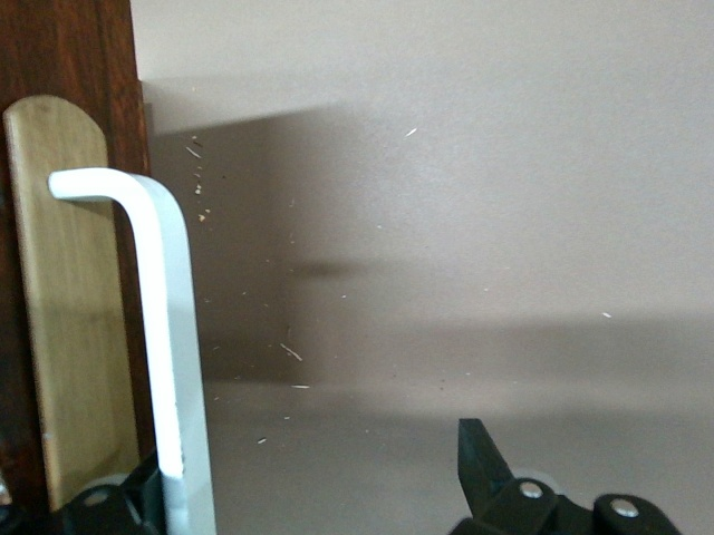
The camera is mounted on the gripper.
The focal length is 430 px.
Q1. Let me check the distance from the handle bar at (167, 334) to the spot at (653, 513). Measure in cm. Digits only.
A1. 11.7

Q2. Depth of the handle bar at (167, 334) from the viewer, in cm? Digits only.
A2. 10.8

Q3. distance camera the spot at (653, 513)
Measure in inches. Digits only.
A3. 3.6

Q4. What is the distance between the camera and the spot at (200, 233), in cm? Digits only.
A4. 28.2

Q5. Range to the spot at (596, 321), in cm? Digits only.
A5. 22.7

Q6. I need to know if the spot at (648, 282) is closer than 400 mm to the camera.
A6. Yes

